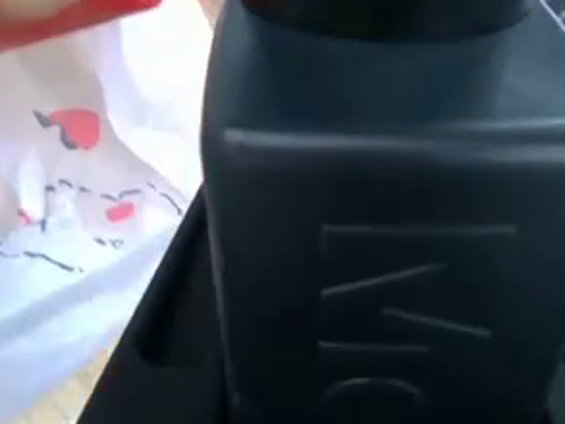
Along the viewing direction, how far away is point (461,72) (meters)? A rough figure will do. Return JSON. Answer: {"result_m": 0.05}
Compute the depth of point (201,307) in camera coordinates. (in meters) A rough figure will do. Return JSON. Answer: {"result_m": 0.09}
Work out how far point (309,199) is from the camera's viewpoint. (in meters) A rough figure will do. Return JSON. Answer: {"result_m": 0.05}
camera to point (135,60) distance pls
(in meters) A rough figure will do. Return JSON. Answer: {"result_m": 0.23}
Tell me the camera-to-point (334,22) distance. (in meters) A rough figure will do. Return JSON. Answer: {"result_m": 0.06}
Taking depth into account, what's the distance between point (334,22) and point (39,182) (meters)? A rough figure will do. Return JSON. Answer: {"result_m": 0.20}
